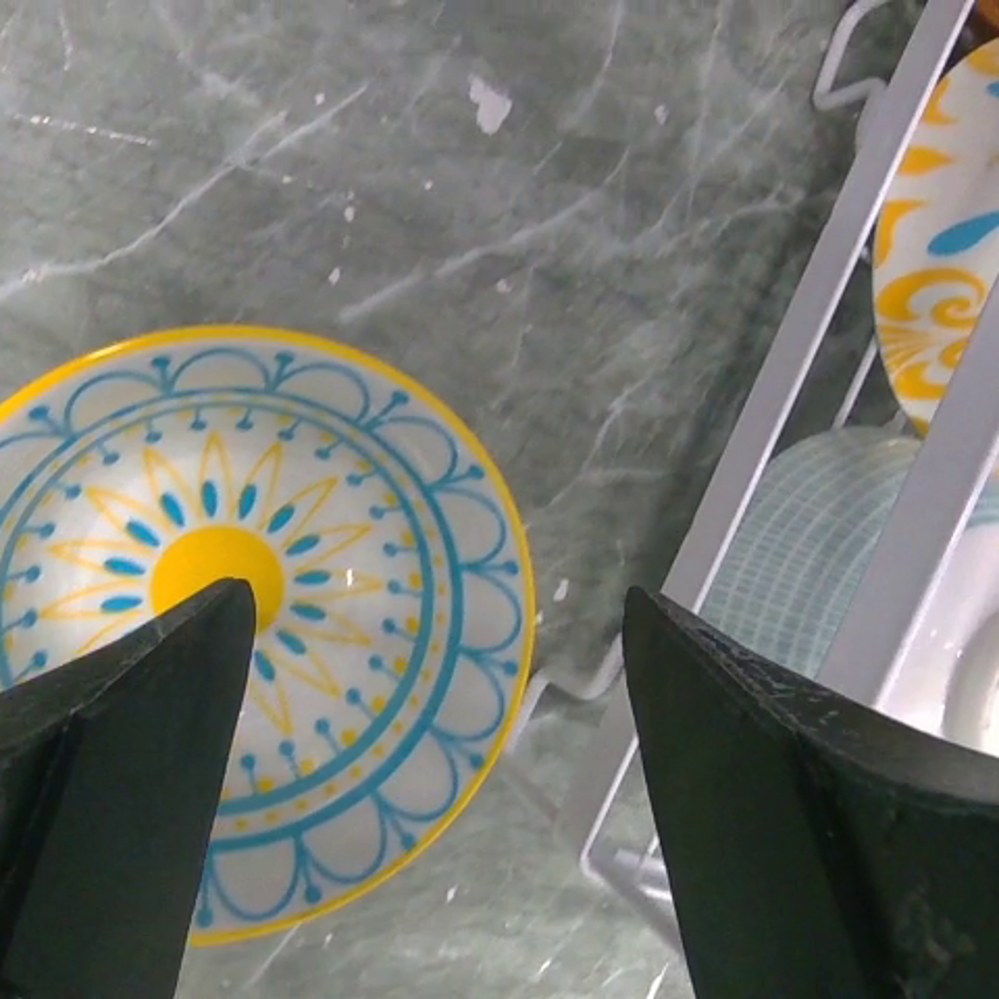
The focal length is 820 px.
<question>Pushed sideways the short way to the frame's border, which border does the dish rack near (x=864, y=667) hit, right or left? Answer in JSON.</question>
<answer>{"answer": "right"}</answer>
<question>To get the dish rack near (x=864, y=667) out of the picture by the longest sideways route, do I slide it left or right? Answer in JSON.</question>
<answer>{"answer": "left"}</answer>
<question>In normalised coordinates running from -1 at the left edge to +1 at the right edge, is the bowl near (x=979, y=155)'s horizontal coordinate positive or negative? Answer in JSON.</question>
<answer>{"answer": "positive"}</answer>
